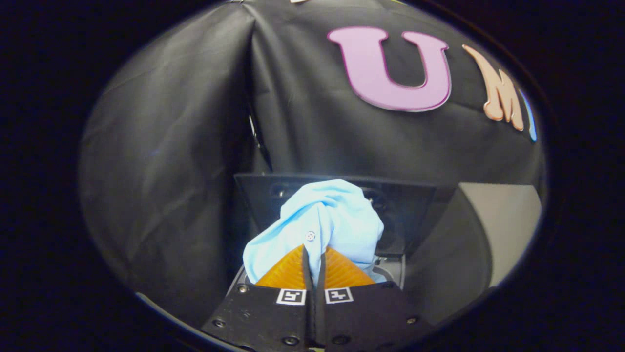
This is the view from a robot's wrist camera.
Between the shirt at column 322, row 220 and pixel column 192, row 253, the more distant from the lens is pixel column 192, row 253.
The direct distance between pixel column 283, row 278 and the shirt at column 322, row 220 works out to 68 millimetres.
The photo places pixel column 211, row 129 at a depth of 272 millimetres.
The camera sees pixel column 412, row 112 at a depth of 285 millimetres.
